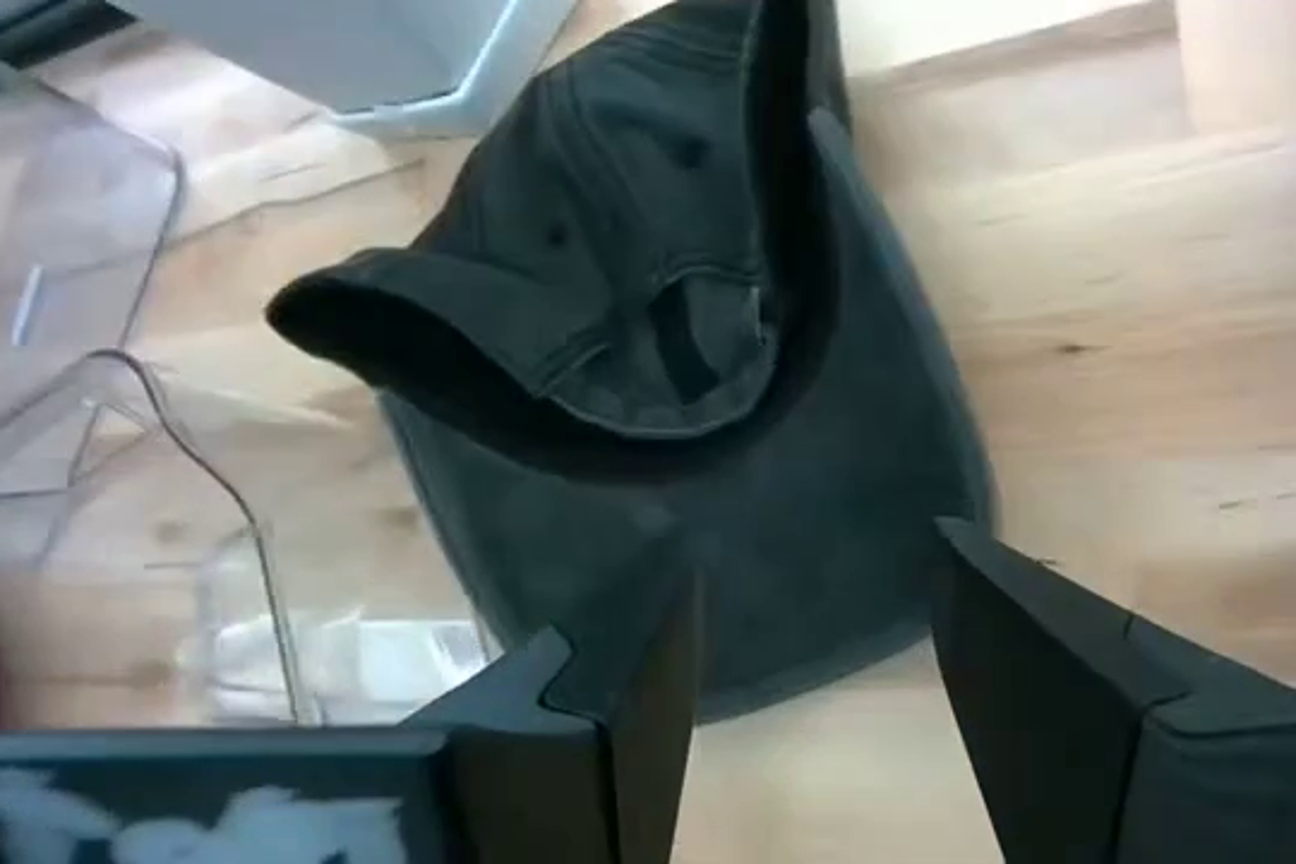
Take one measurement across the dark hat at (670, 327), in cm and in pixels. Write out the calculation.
Real size ~ 21.8 cm
Opposite edges: (514, 109), (901, 647)
Size in the image = sqrt((901 - 514)**2 + (647 - 109)**2) = 663 px
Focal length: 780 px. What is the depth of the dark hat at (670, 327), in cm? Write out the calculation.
Depth = focal length * real size / size in the image = 780 * 21.8 / 663 = 25.6 cm
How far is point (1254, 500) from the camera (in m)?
0.20
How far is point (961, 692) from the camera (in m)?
0.09
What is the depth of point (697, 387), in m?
0.24
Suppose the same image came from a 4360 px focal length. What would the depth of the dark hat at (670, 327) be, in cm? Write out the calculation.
Depth = focal length * real size / size in the image = 4360 * 21.8 / 663 = 143.4 cm
